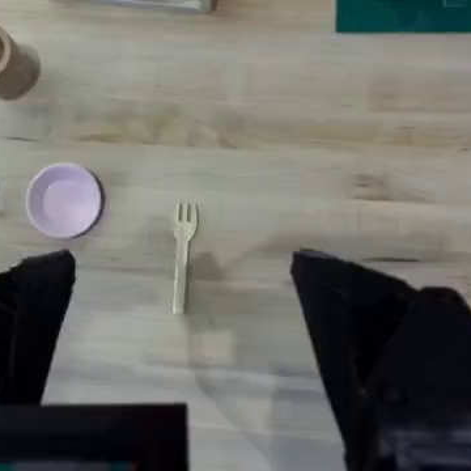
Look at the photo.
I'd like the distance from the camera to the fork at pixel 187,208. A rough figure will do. I'd estimate 49 cm.
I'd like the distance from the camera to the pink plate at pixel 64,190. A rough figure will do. I'd estimate 50 cm.
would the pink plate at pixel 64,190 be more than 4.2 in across no
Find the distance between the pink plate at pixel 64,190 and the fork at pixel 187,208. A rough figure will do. ~13 cm
